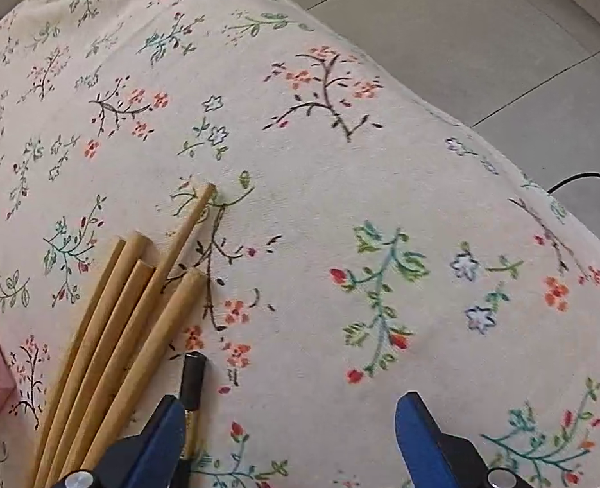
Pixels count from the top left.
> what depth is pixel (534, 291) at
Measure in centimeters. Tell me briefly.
Somewhere near 11.7 centimeters.
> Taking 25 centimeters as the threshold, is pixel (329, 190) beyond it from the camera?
nope
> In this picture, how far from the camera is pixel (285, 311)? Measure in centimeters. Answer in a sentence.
Its depth is about 13.8 centimeters.
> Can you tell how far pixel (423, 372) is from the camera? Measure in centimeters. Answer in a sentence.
The camera is 12.1 centimeters from pixel (423, 372).
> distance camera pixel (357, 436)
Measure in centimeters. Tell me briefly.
Roughly 12.1 centimeters from the viewpoint.
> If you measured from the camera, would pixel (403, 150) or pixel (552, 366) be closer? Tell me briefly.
Pixel (552, 366), by the look of it.
